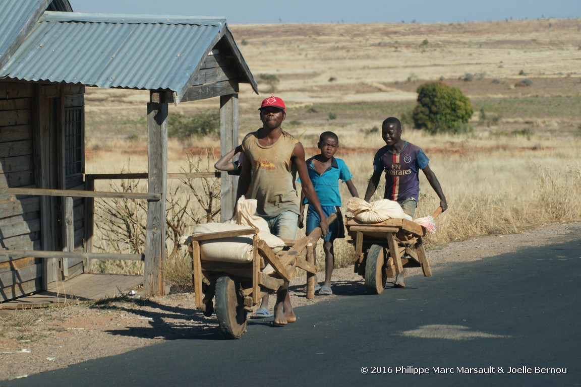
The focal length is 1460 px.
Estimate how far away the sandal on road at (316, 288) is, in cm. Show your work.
Opposite edges: (300, 289), (320, 286)
Physical size ~ 25.0 cm
Size in the image = sqrt((320 - 300)**2 + (289 - 286)**2) = 20 px
Distance from the camera = focal length * physical size / size in the image = 1460 * 25.0 / 20 = 1825.0 cm
